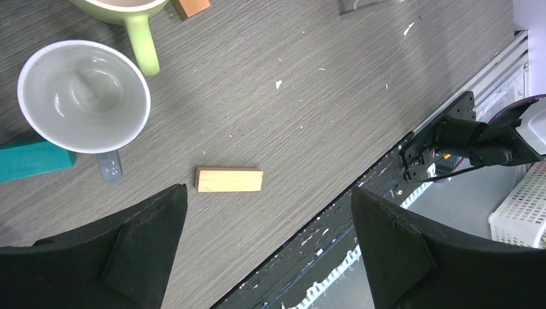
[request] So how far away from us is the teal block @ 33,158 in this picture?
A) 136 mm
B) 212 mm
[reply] B
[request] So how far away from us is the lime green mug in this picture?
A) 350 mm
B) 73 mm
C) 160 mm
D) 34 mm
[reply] C
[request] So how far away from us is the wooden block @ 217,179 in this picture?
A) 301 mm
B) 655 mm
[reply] A
